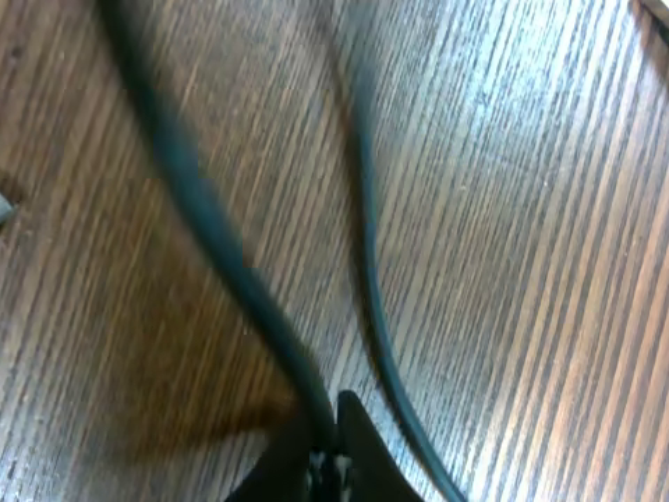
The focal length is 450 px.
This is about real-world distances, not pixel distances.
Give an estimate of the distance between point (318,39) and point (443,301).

Around 6.7 cm.

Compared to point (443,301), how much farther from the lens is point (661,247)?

By about 2.4 cm.

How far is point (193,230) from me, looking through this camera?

Somewhere near 9.1 cm.

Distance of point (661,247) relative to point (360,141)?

Close to 10.2 cm.

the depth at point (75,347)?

8.6 cm, roughly.

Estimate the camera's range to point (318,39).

Around 9.7 cm.

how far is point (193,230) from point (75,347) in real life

About 3.1 cm.

